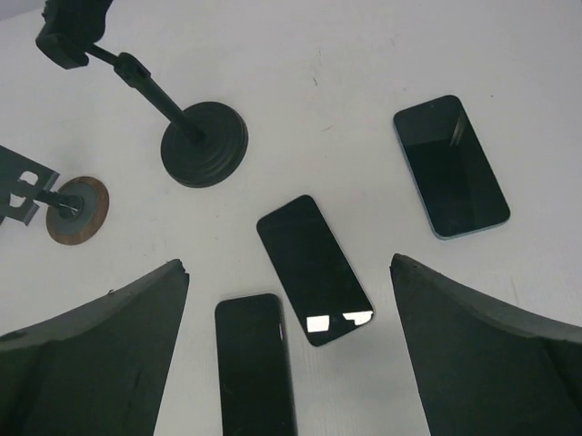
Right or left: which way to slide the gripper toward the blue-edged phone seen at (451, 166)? right
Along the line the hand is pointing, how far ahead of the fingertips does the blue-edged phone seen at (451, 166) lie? 17.9 cm
